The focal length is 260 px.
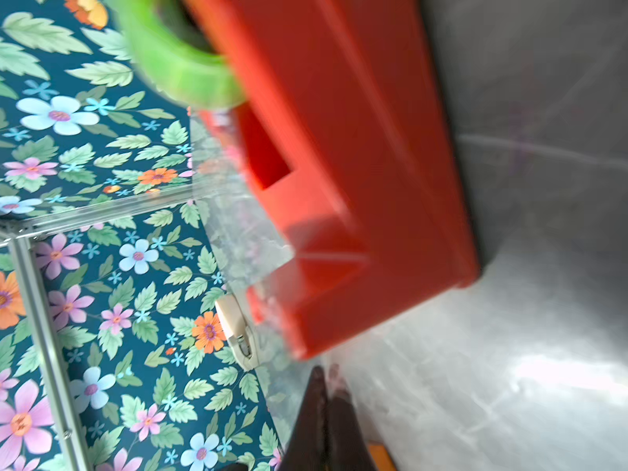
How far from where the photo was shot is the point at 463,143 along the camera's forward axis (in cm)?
8.3

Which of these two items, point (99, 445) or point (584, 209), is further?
point (99, 445)

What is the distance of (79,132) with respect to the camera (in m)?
0.466

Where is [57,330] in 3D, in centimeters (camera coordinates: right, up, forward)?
(-62.4, -21.5, 66.0)

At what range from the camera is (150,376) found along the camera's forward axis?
2.348 feet

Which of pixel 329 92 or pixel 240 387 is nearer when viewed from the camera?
pixel 329 92

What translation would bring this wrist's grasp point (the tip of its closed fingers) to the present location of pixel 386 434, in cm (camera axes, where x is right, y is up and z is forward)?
(4.8, -8.1, 9.0)

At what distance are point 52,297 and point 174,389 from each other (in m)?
0.371

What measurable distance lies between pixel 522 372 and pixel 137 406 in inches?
34.50

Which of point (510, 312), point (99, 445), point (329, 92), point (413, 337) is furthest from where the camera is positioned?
point (99, 445)

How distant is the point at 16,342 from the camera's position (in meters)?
0.627

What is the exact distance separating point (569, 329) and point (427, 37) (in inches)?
3.65

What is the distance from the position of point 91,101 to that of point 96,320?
0.531m

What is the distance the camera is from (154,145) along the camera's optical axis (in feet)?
1.864

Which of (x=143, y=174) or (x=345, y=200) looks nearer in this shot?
(x=345, y=200)

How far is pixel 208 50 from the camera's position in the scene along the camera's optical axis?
0.210ft

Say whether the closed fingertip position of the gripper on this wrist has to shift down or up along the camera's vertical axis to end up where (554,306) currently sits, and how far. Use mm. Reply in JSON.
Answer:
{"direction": "up", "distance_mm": 29}

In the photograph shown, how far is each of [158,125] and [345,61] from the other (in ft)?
1.878

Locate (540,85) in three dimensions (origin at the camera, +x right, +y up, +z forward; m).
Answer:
(0.057, 0.035, 0.064)

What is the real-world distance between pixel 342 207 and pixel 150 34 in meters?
0.059

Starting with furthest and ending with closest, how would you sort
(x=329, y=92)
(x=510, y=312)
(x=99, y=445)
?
(x=99, y=445) → (x=510, y=312) → (x=329, y=92)

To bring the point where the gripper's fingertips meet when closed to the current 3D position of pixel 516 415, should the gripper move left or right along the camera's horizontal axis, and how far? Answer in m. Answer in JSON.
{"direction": "right", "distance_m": 0.071}

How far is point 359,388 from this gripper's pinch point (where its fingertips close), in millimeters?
126

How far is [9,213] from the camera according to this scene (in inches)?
23.69

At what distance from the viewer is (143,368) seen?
713mm

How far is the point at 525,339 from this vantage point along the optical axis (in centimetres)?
8.5

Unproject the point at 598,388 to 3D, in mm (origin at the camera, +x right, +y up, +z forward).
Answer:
(80, -40, 73)
